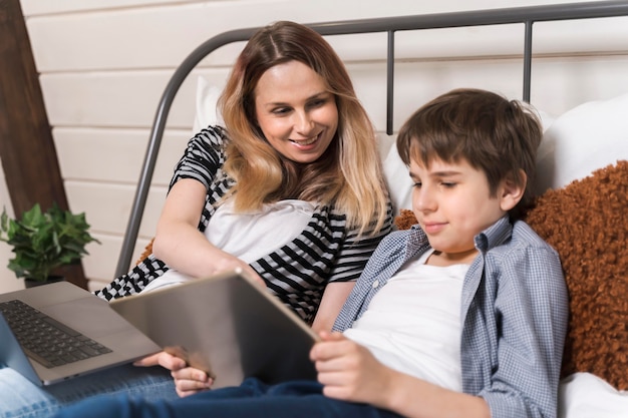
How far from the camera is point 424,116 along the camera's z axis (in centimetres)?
115

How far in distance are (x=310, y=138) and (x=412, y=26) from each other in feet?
1.14

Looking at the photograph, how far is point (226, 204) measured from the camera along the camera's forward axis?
4.76 ft

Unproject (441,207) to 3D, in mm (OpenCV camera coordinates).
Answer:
(181, -1, 1101)

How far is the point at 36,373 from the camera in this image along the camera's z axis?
1.08 m

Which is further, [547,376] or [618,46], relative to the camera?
[618,46]

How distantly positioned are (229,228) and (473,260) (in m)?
0.49

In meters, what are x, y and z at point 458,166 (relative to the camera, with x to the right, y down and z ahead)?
(0.20, -0.06, 1.09)

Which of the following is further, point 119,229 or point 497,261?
point 119,229

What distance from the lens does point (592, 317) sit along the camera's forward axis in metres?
1.04

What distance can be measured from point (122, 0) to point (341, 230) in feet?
3.98

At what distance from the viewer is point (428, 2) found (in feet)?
5.57

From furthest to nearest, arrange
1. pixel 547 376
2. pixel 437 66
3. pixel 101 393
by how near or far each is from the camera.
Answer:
pixel 437 66
pixel 101 393
pixel 547 376

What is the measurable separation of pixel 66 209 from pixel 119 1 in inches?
31.2

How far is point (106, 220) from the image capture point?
8.41 ft

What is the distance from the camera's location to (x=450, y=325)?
42.5 inches

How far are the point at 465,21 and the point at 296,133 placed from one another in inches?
15.7

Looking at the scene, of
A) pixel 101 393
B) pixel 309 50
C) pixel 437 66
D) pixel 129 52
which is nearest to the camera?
pixel 101 393

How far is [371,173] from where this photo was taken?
1428 millimetres

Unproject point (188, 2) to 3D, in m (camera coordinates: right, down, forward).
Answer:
(-0.34, -0.56, 2.12)

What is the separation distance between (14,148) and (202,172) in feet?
4.25

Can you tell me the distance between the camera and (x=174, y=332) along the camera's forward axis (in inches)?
39.6

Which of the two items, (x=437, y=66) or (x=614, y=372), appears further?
(x=437, y=66)
